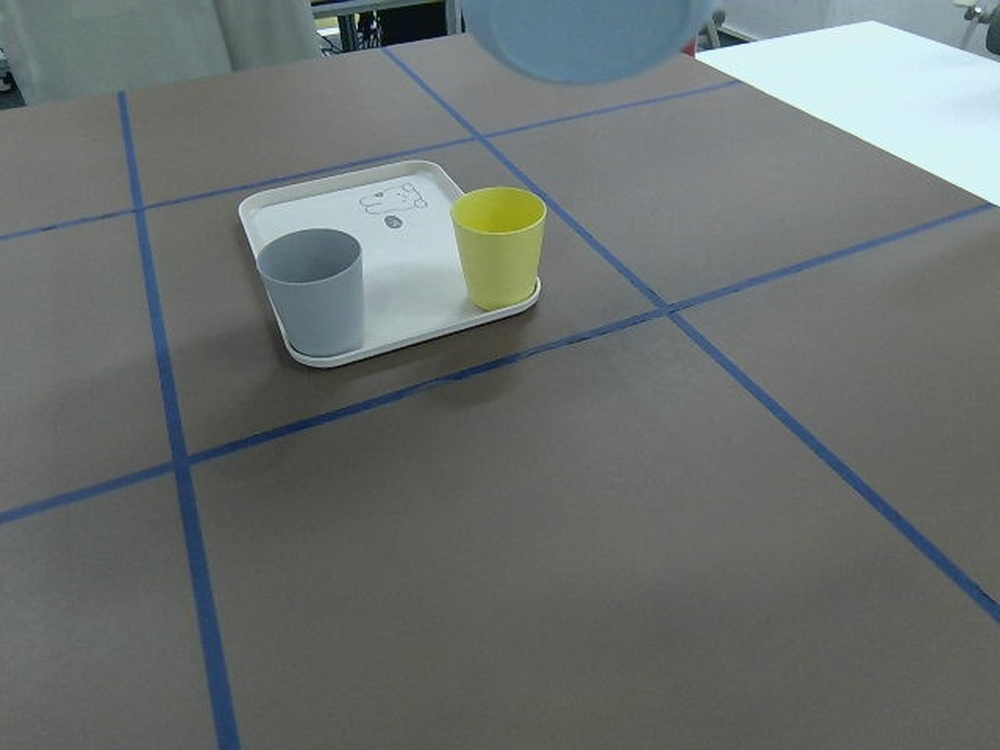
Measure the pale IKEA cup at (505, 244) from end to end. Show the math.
Real size ≈ 9.8 cm
Opposite edges: (494, 188), (517, 302)
Size in the image = √((517 − 494)² + (302 − 188)²) = 116 px
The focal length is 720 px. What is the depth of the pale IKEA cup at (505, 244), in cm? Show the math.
Depth = focal length × real size ÷ size in the image = 720 × 9.8 ÷ 116 = 60.8 cm
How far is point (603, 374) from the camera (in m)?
0.555
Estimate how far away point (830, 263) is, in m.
0.660
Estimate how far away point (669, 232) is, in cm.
71.2
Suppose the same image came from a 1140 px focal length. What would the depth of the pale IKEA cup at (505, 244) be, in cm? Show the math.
Depth = focal length × real size ÷ size in the image = 1140 × 9.8 ÷ 116 = 96.3 cm
